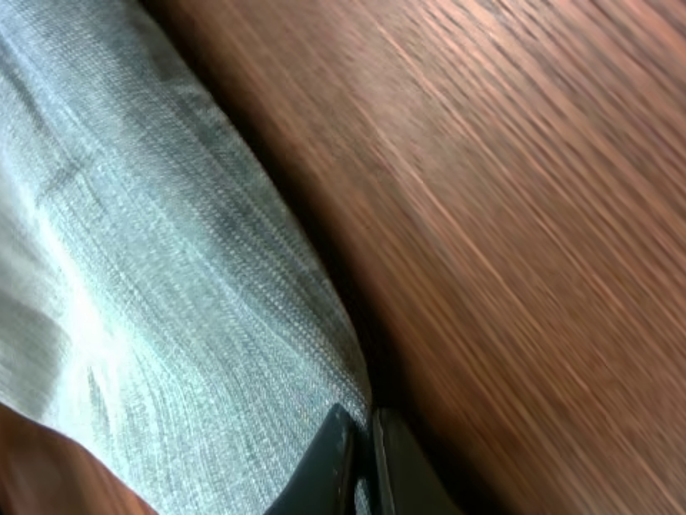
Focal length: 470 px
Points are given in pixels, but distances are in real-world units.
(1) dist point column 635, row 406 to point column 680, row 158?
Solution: Roughly 4.5 centimetres
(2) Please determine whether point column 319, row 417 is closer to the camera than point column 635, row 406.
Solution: No
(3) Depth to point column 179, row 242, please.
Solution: Roughly 12.2 centimetres
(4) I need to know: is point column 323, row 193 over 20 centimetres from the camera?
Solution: No
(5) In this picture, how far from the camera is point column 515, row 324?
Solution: Roughly 9.2 centimetres
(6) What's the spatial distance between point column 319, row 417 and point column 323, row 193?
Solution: Roughly 5.2 centimetres
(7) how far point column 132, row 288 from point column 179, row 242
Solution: Roughly 2.4 centimetres
